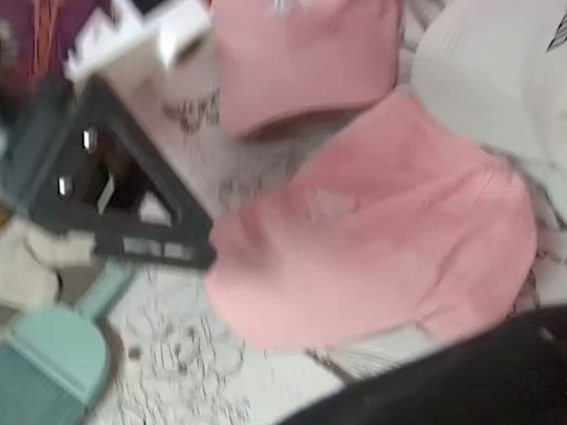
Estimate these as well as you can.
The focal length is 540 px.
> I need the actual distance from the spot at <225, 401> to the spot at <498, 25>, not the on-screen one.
34.3 centimetres
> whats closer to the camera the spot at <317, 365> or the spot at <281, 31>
the spot at <317, 365>
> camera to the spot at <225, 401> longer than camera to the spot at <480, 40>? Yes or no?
no
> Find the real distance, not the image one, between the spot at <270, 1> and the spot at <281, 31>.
2.7 centimetres
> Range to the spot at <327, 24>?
53.0 centimetres
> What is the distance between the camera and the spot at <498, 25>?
50.3 centimetres
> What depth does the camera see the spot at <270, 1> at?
53.4 centimetres
